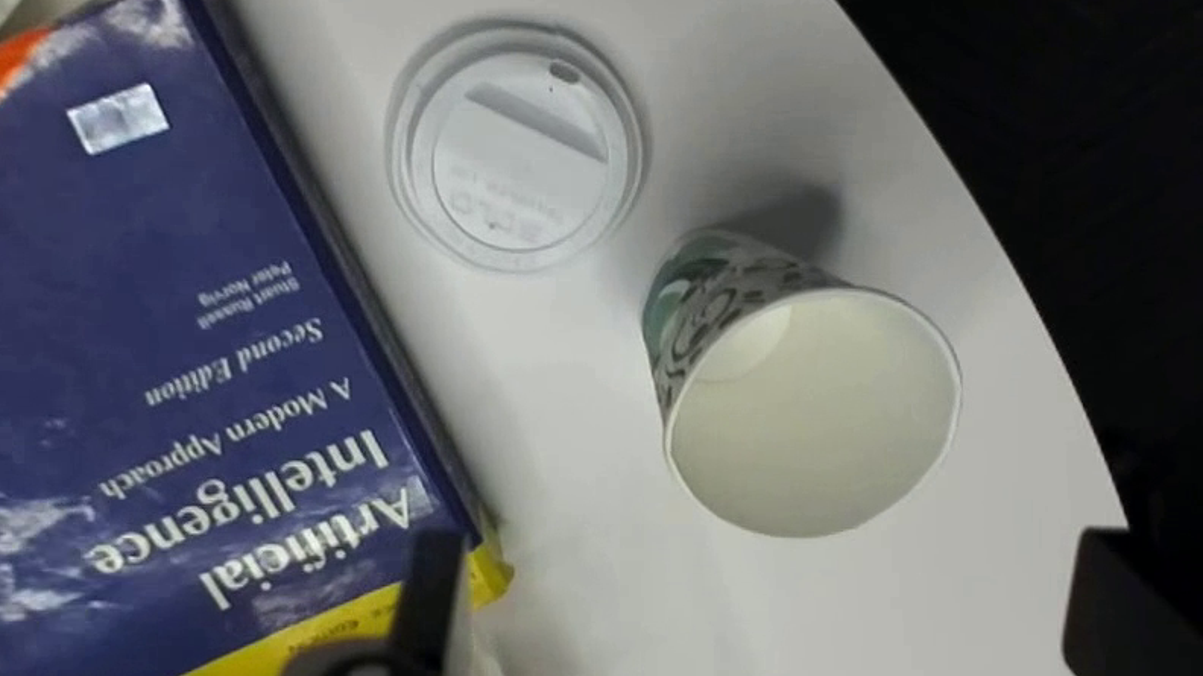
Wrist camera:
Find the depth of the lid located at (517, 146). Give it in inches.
14 inches
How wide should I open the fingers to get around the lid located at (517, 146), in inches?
3 inches
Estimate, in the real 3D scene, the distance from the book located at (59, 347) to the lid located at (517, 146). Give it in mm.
159 millimeters
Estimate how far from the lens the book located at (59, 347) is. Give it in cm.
35 centimeters
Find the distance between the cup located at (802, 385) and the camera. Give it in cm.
36 centimeters
